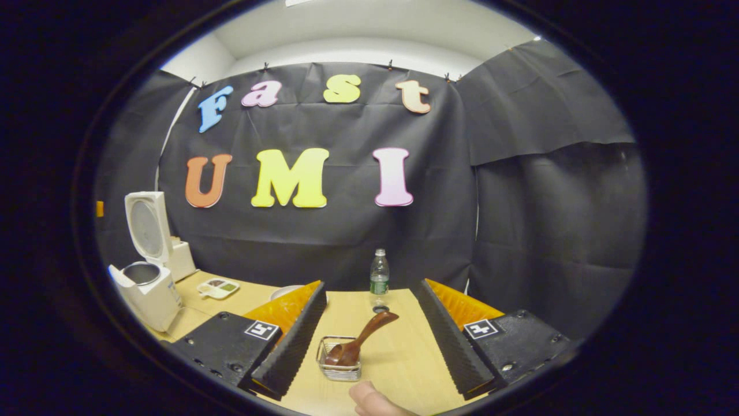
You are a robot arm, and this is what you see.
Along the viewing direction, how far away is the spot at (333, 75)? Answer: 79.7 cm
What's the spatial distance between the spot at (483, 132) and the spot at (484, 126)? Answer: 4.4 cm
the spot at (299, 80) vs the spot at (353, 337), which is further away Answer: the spot at (299, 80)
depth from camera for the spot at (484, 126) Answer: 71.8 cm
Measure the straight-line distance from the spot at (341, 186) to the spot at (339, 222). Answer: 17.7 cm
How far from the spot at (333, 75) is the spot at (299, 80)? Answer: 20.7 cm
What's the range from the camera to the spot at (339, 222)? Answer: 77.3 cm
